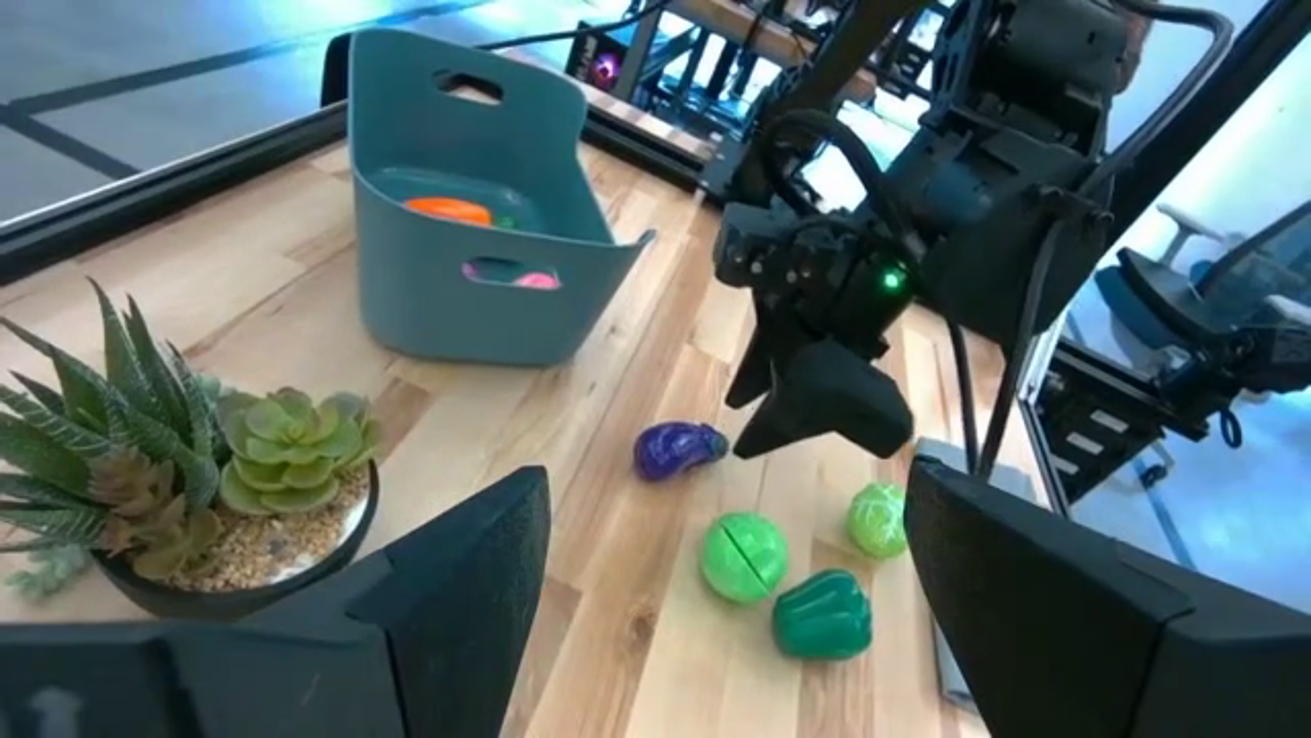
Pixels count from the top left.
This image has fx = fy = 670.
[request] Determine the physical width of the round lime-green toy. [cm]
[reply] 4.9cm
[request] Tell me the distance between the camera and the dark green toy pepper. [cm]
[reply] 36.7cm
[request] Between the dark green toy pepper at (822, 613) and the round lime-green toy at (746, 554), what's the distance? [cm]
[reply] 5.3cm
